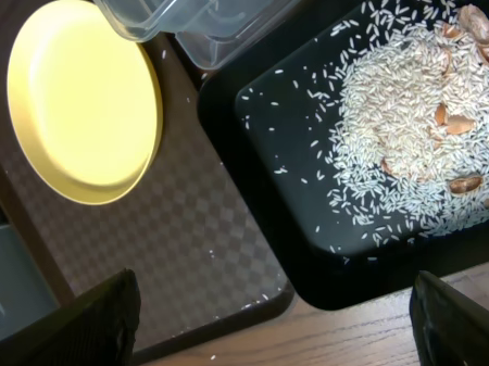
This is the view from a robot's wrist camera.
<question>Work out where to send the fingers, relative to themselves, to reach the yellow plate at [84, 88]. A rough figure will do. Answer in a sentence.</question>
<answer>The TCP reaches the yellow plate after a tool-frame translation of 18 cm left, 0 cm up and 27 cm forward.</answer>
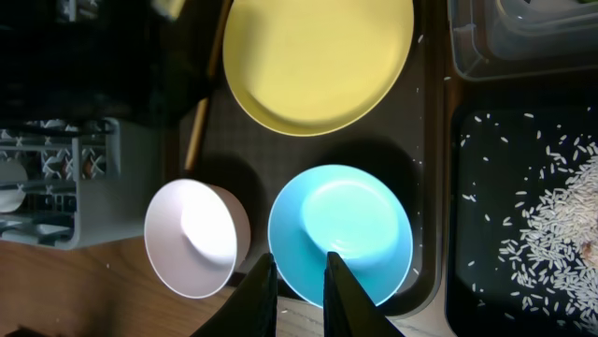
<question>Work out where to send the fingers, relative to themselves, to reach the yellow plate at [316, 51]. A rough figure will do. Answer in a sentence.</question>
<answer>The TCP reaches the yellow plate after a tool-frame translation of 2 cm right, 5 cm up and 24 cm forward.</answer>
